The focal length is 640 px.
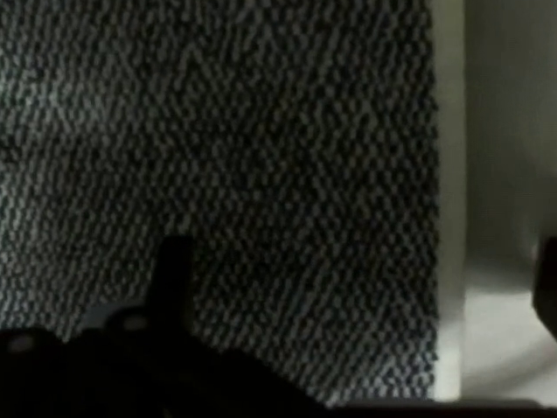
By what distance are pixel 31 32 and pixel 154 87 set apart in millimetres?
33

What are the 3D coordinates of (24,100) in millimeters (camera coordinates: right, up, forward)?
(-63, 27, 156)

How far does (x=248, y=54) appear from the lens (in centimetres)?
14.6

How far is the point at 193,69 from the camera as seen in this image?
0.149m

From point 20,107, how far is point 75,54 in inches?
0.81

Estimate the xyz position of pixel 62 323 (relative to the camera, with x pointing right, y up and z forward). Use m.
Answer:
(-0.058, -0.031, 0.170)

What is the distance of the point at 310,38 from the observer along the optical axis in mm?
142

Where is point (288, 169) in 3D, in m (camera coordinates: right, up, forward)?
(0.002, 0.010, 0.153)

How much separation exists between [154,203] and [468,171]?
7.8cm

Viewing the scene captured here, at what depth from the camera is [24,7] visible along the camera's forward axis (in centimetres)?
14.9

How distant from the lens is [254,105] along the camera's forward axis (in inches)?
5.89

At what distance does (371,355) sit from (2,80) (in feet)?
0.376

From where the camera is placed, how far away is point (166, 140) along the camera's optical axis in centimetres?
15.4

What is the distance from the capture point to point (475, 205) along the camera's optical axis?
6.37 inches

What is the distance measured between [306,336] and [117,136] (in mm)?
69

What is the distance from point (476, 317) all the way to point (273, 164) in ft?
0.222

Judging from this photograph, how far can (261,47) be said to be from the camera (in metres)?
0.144

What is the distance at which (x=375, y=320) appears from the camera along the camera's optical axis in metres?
0.161
